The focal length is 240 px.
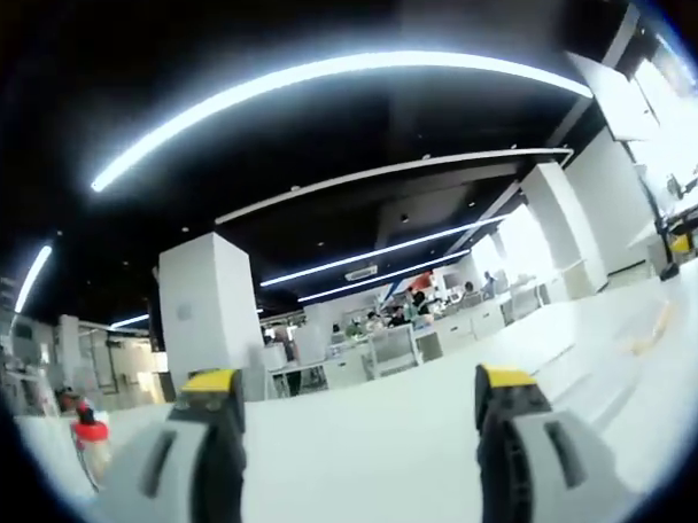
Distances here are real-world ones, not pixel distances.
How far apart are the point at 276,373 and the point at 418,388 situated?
6.919 ft

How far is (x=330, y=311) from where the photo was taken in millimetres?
4990

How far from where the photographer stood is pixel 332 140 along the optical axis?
7.907 ft

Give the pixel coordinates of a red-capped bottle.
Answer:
(90, 442)

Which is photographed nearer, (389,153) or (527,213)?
(389,153)

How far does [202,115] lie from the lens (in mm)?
1297

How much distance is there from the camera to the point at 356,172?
9.486 feet

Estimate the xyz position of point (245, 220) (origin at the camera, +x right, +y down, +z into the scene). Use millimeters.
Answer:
(-1446, -561, 3121)

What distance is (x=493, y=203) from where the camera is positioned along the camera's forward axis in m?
4.78

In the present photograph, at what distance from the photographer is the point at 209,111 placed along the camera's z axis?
51.16 inches

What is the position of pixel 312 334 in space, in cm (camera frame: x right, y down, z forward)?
(-38.2, 76.4, 244.9)

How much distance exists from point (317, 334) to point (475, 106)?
10.730ft

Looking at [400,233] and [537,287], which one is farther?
[400,233]

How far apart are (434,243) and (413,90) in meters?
3.67

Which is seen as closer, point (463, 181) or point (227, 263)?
point (227, 263)

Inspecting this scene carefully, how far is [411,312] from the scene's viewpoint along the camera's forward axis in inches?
186.92

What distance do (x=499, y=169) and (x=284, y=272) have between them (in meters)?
4.62

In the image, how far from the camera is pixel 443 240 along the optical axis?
5.17 m
